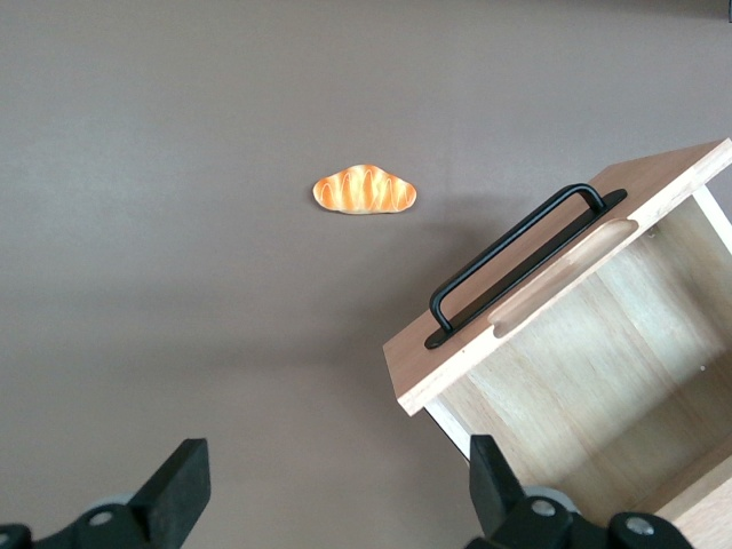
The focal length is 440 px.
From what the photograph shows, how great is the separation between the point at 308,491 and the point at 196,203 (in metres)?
0.438

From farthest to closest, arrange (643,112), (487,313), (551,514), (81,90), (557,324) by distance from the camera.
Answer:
(643,112), (81,90), (557,324), (487,313), (551,514)

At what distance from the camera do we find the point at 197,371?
0.617 metres

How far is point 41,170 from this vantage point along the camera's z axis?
22.73 inches

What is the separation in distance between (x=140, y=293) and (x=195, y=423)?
0.649 feet

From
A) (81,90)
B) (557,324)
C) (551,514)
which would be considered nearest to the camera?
(551,514)

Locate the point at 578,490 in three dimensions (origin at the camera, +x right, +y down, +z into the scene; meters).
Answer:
(0.213, 0.213, 0.449)

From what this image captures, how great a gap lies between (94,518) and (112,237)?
0.578 metres

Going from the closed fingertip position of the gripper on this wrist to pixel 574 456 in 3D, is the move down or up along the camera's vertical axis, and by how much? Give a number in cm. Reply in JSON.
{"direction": "down", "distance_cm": 12.5}

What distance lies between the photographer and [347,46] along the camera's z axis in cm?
57.9

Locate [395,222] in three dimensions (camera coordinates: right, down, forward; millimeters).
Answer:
(36, -80, 607)

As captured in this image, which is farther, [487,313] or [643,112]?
[643,112]

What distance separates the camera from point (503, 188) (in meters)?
0.609

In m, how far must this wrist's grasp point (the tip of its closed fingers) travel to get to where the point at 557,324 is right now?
0.325

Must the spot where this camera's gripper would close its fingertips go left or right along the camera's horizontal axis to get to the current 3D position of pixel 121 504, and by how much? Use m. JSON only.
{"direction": "left", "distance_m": 0.048}

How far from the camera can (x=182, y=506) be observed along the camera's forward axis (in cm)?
12.4

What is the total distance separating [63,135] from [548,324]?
0.633 meters

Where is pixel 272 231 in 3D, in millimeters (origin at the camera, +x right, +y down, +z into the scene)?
(-130, -67, 601)

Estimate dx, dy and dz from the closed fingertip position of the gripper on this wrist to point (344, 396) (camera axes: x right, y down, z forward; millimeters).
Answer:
(-22, 112, 468)

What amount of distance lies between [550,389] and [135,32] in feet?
2.138

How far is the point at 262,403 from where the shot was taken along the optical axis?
62.7 cm

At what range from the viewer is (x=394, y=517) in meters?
0.656

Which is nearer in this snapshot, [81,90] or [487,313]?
[487,313]

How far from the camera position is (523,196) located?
2.005 feet

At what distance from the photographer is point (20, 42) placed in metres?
0.559

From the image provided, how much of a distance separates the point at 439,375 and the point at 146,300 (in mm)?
456
